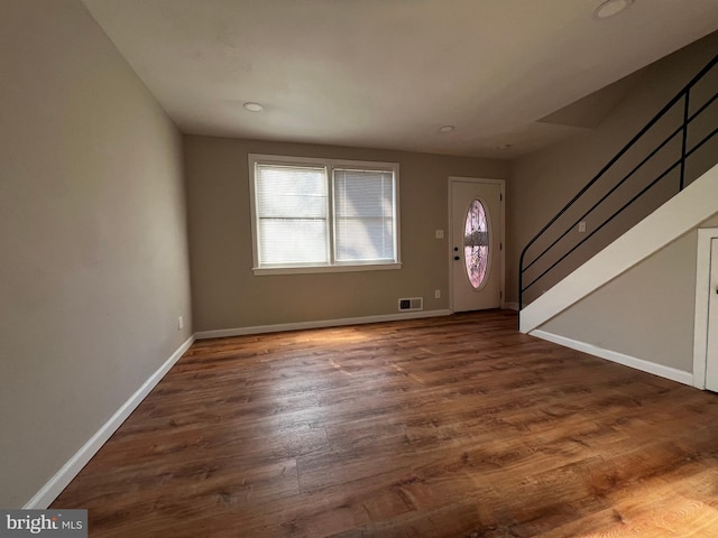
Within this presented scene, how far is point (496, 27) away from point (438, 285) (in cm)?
333

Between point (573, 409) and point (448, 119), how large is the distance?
9.63 ft

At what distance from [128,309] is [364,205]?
3028 millimetres

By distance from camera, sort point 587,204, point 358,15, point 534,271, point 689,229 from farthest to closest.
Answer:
point 534,271, point 587,204, point 689,229, point 358,15

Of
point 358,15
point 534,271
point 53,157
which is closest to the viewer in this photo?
point 53,157

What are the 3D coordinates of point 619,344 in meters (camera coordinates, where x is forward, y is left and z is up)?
(2.71, -2.39, -0.69)

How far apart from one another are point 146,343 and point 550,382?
10.5ft

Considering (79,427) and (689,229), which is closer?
(79,427)

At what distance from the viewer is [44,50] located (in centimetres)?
135

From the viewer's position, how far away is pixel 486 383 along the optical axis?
7.67ft

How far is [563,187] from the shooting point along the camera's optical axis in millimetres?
4215

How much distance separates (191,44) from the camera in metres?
1.99

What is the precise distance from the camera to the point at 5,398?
110cm

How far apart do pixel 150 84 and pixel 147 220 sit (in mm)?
1130

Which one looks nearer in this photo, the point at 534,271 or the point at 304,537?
the point at 304,537

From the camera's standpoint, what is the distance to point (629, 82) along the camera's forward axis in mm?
3354

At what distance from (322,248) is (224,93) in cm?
209

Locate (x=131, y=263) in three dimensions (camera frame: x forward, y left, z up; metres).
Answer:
(2.13, 1.63, 0.04)

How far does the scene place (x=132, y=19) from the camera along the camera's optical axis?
5.81ft

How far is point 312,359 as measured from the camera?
296 centimetres

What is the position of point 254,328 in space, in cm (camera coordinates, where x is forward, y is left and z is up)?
(394, 139, -80)

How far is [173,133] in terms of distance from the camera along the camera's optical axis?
3.18m
